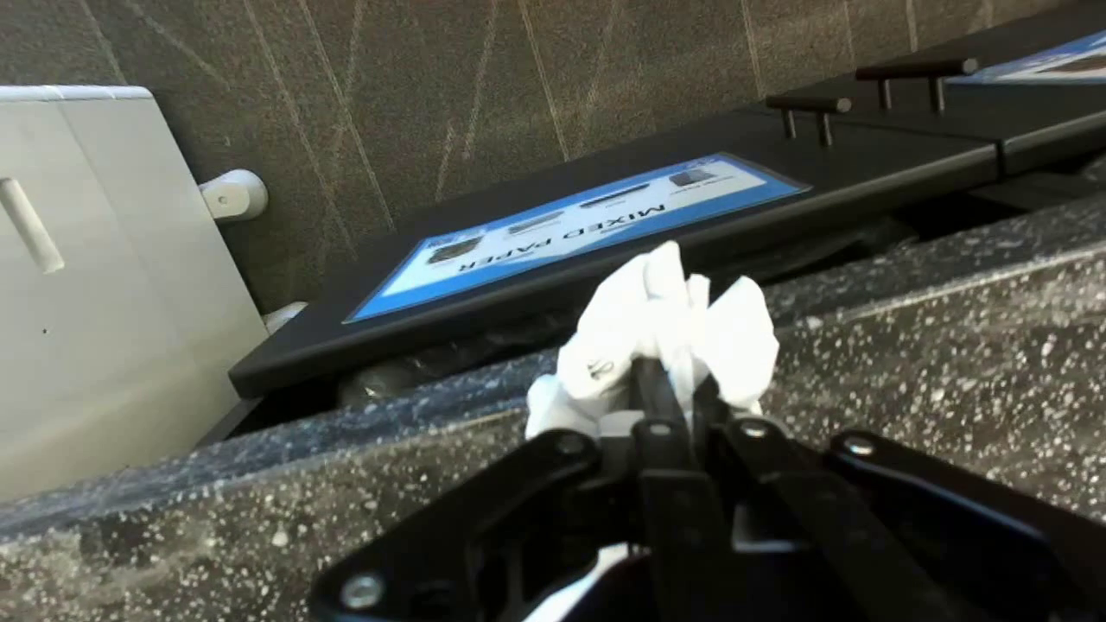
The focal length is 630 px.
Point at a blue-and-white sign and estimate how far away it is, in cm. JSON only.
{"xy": [701, 188], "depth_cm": 44.2}
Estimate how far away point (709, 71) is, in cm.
95.2
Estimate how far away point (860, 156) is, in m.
0.391
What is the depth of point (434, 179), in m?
1.018
